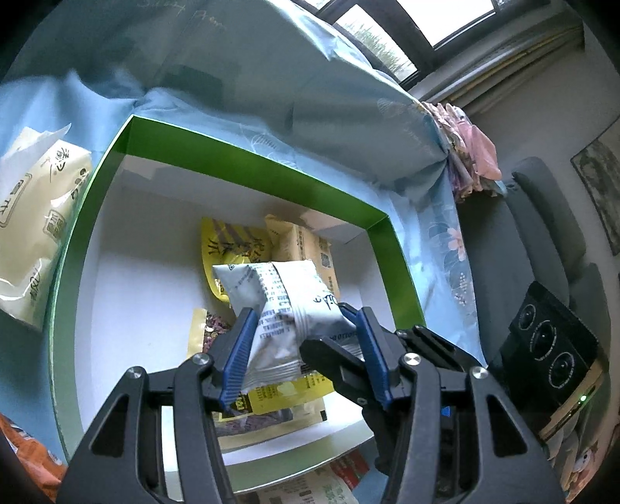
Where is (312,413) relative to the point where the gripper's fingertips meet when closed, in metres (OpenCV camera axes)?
(0.002, 0.097, 0.033)

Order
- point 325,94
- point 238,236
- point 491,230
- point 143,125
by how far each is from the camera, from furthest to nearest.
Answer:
point 491,230 → point 325,94 → point 238,236 → point 143,125

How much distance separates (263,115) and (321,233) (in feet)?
0.677

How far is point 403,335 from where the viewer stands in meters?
0.139

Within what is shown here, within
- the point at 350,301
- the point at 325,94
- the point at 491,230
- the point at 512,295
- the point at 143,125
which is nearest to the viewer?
the point at 143,125

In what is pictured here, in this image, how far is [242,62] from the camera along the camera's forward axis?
0.834 ft

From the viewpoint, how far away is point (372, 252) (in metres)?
0.272

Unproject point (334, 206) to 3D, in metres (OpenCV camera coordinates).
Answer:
(0.024, -0.047, 0.233)

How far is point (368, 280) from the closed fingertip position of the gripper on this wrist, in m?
0.155

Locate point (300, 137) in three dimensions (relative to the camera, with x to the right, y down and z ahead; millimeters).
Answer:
(-16, -188, 352)

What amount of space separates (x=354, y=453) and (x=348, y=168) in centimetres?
43.1

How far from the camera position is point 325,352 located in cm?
10.2

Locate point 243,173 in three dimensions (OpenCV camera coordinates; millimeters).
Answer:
(-52, -62, 173)

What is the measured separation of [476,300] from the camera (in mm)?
674

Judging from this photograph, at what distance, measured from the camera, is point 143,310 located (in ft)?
0.412

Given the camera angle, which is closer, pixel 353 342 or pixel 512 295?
pixel 353 342

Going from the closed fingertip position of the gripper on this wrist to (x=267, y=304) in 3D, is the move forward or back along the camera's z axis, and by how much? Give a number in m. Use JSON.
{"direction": "back", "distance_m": 0.021}

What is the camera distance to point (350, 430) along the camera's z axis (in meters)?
0.134

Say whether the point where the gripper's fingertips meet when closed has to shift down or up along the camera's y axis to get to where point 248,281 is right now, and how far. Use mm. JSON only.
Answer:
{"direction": "up", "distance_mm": 20}

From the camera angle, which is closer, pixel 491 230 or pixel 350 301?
pixel 350 301

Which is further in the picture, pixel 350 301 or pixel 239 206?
pixel 350 301

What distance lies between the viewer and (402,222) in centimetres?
47.0

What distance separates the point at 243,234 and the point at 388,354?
0.160 meters

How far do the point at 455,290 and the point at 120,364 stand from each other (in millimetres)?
718

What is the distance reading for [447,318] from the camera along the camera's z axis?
0.465m

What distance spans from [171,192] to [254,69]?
250mm

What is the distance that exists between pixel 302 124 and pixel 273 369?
0.366m
